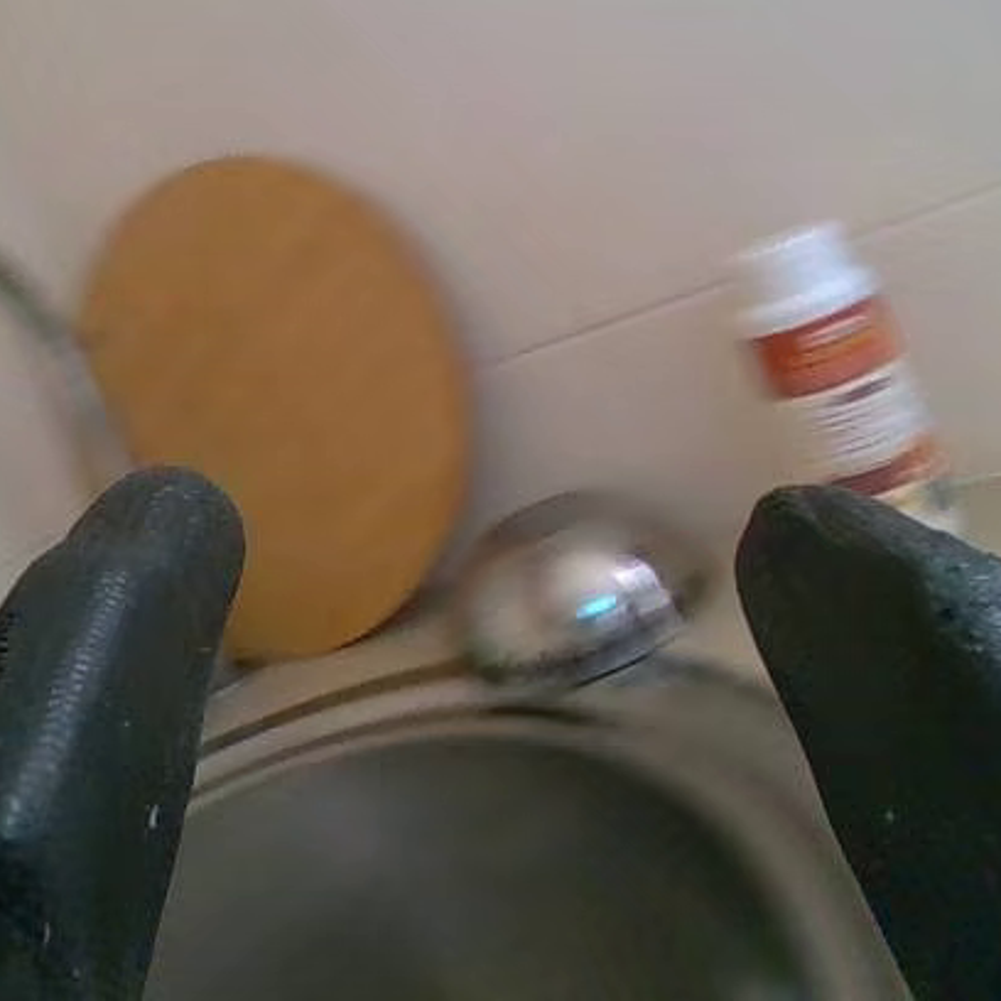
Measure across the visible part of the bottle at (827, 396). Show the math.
Actual span ≈ 5.5 cm
Endpoints: (775, 416), (909, 367)
Apparent span = √((909 - 775)² + (416 - 367)²) = 143 px
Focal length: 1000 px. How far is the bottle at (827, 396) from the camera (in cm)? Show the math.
Depth = focal length · actual span / apparent span = 1000 · 5.5 / 143 = 38.5 cm
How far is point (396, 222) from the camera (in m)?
0.537
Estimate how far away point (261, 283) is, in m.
0.565
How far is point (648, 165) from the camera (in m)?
0.465
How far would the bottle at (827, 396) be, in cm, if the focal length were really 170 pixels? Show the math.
Depth = focal length · actual span / apparent span = 170 · 5.5 / 143 = 6.5 cm
